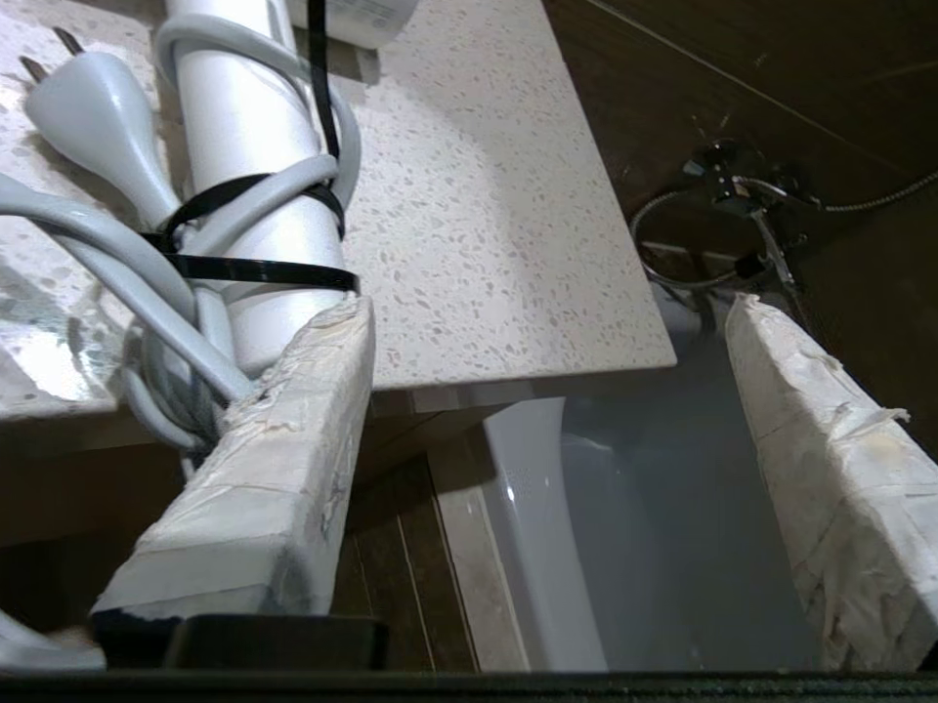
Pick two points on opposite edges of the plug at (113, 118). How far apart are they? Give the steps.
True span ≈ 2.8 cm
Edges: (71, 160), (142, 90)
Span in the image = √((142 − 71)² + (160 − 90)²) = 100 px
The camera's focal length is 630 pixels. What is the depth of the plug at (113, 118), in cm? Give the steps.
Distance from the camera = focal length × true span ÷ span in the image = 630 × 2.8 ÷ 100 = 17.6 cm
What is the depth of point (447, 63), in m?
0.333
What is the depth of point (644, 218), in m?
0.844
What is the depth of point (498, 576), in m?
0.512
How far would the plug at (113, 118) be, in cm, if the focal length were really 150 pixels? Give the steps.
Distance from the camera = focal length × true span ÷ span in the image = 150 × 2.8 ÷ 100 = 4.2 cm
